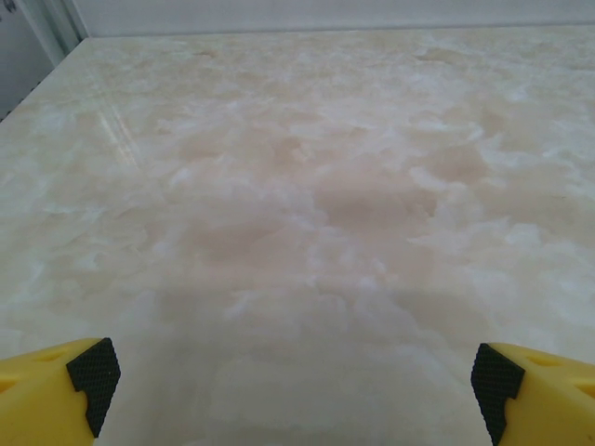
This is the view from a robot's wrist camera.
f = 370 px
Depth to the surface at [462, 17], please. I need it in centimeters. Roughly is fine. 36 centimeters
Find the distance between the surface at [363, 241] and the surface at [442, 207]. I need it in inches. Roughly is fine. 2 inches
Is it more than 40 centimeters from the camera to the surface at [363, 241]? no
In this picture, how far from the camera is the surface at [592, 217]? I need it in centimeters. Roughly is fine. 20 centimeters
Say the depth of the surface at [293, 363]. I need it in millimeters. 159 millimeters
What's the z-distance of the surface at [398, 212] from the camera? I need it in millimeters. 209 millimeters
